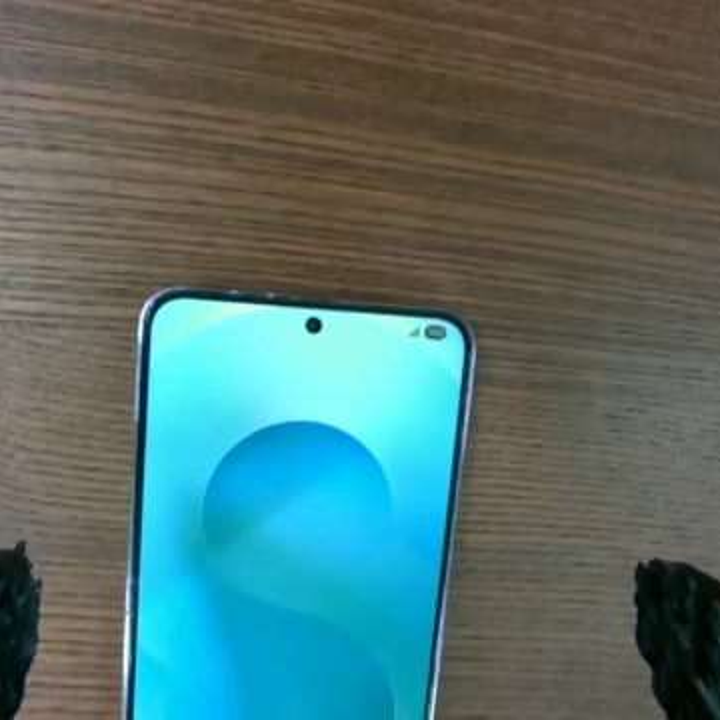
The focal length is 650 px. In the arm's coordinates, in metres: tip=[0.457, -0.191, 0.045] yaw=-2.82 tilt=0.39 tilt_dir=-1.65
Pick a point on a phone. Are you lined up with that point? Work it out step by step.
Phone: pixel (303, 393)
Going straight down, the gripper lands at: (312, 493)
Offset right in the image ~ -0.002 m
Offset up in the image ~ 0.022 m
Image right, in the arm's axes = (cos(yaw), sin(yaw)) = (cos(-2.82), sin(-2.82)) = (-0.949, -0.316)
Image up, in the arm's axes = (-sin(yaw), cos(yaw)) = (0.316, -0.949)
Move = offset right * image right + offset up * image up = -0.002 * (-0.949, -0.316) + 0.022 * (0.316, -0.949) = (0.009, -0.020) m
Target = tip + move = (0.457, -0.191) + (0.009, -0.020) = (0.466, -0.211) m
Length of the move = sqrt(0.009**2 + (-0.020)**2) = 0.022 m
Lined up (within 0.02 m)? 0.022 >= 0.02, so no
